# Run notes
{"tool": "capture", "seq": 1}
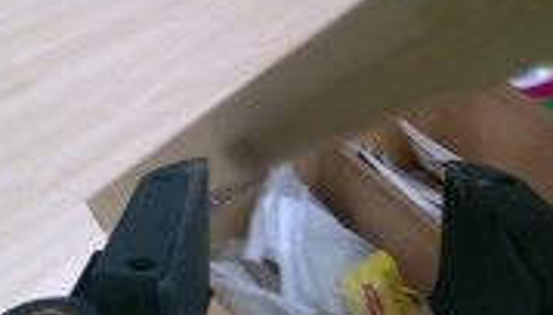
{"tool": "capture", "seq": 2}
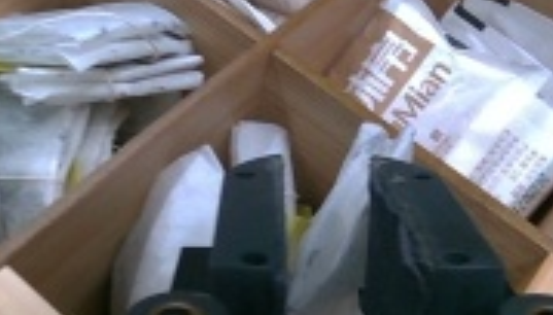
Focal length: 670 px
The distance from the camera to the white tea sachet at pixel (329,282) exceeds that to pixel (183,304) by 0.033 m.
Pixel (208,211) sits 0.125 m from the camera.
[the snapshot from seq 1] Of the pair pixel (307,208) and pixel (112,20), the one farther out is pixel (112,20).
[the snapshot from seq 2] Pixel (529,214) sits 0.173 m from the camera.
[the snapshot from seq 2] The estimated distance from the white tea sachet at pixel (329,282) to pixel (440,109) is 0.077 m.
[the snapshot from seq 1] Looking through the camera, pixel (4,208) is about 0.302 m away.
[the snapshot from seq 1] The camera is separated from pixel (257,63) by 0.373 m.
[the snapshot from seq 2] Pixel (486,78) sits 0.168 m from the camera.
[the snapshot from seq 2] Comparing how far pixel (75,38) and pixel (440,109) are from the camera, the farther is pixel (440,109).
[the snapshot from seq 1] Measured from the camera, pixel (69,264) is 0.283 m away.
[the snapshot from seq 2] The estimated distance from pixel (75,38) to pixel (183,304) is 0.067 m.
